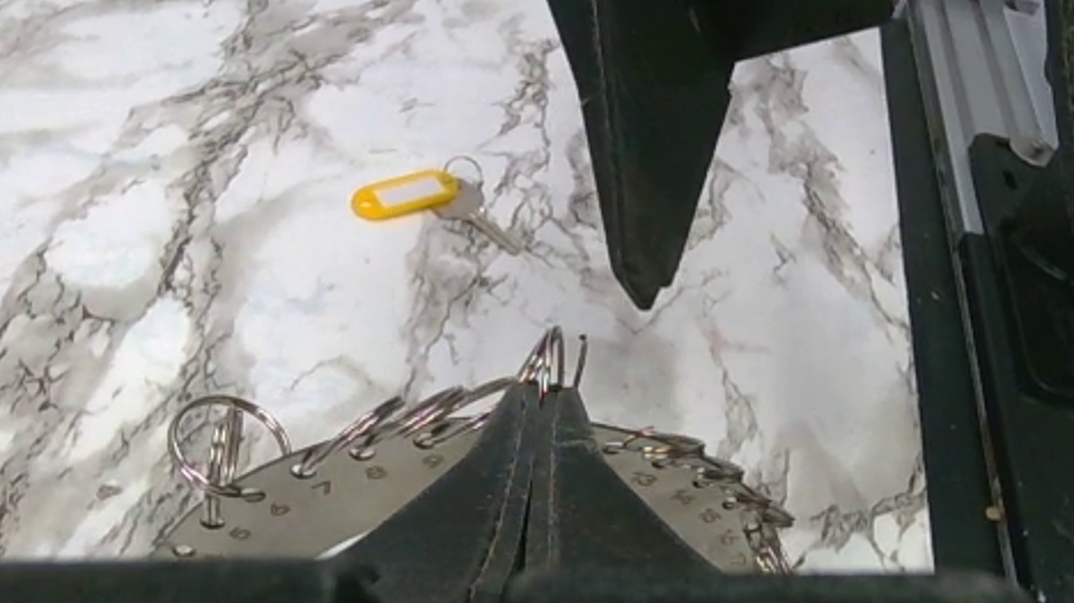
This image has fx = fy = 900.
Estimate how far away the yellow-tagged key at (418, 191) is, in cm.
40.8
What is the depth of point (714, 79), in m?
0.201
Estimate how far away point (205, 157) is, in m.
0.403
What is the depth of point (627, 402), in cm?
34.6
